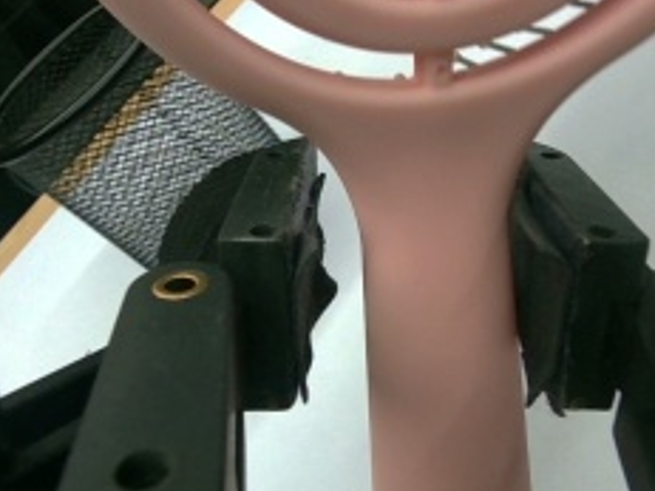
How far away from the viewer does the handle at (446, 302) sit? I need it in meters. Number only. -> 0.086
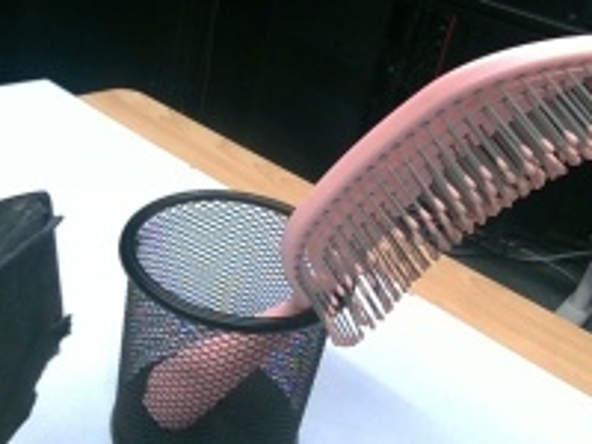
How far away from the viewer does the brush at (475, 161) sit? I need it in meters. Number only. -> 0.164
